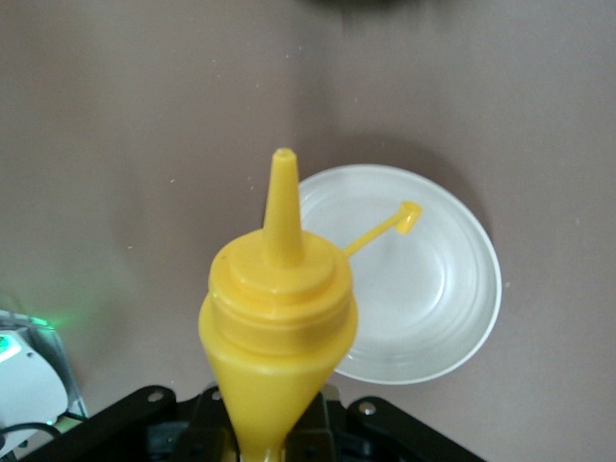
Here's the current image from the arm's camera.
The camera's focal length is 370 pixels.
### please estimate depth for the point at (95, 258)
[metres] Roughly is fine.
0.43

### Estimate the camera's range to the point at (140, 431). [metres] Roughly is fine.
0.10

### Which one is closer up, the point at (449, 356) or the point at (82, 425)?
point at (82, 425)

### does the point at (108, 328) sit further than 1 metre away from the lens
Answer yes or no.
no

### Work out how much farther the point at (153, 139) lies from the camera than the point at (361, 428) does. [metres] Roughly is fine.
0.23

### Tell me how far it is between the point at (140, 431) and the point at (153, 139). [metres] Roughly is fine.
0.29

